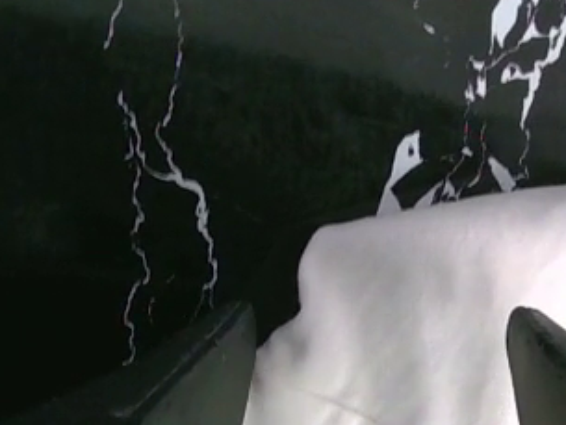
<question>What's the z-distance of the spot at pixel [492, 43] from the camera?</question>
<answer>around 17.9 cm</answer>
<question>Let me know how far beyond the spot at pixel [128, 77] the spot at pixel [375, 62] sits along the viewing direction.</question>
<answer>around 2.5 cm</answer>
<question>If you stretched a string from the spot at pixel [108, 23] straight to the spot at pixel [375, 62], how long would it be?</question>
<answer>around 5.9 cm</answer>
<question>I'd like the distance from the camera to the spot at pixel [108, 23].</question>
<answer>around 13.6 cm</answer>
<question>What is the Euclidean distance between the spot at pixel [429, 101] and the spot at pixel [422, 245]?</question>
<answer>around 3.7 cm</answer>
<question>Tell me the distance between the camera and the spot at pixel [422, 245].</question>
<answer>around 15.9 cm</answer>
